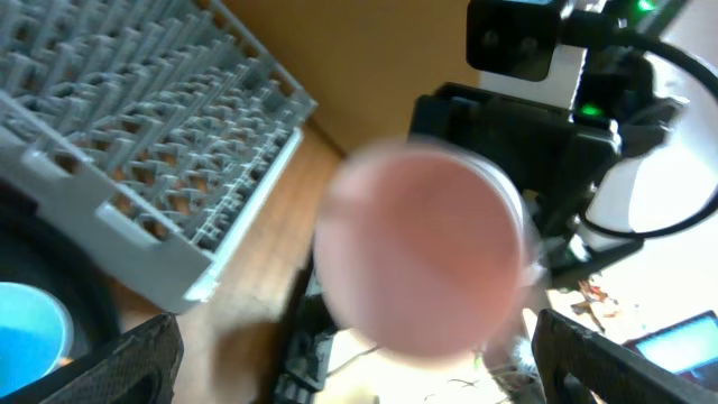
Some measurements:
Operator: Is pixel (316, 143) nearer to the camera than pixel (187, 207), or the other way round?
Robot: pixel (187, 207)
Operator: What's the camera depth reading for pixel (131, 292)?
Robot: approx. 0.382 m
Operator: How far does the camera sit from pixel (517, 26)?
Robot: approx. 0.176 m
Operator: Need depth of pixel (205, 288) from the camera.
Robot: approx. 0.412 m
